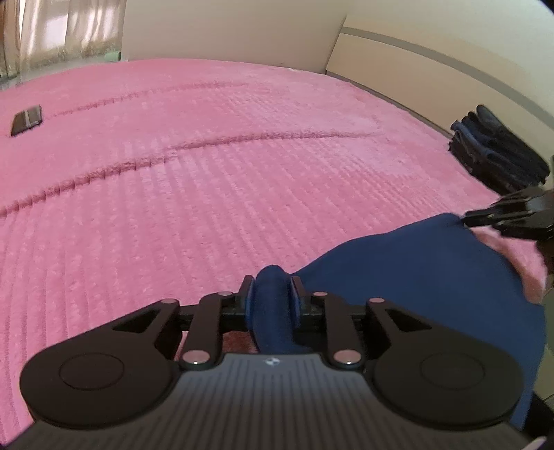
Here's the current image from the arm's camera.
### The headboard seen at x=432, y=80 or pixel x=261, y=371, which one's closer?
pixel x=261, y=371

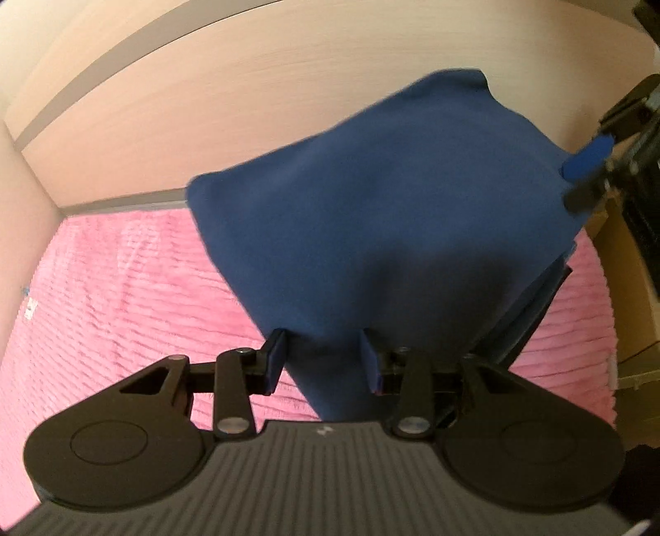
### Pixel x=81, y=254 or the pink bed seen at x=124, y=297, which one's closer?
pink bed seen at x=124, y=297

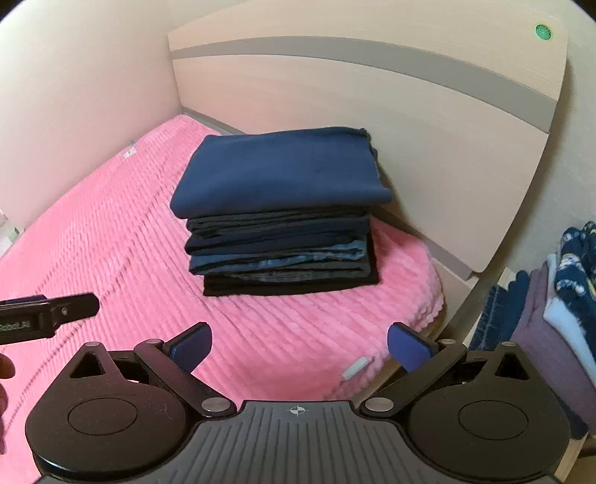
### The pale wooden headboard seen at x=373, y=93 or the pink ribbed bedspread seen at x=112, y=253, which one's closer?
pale wooden headboard

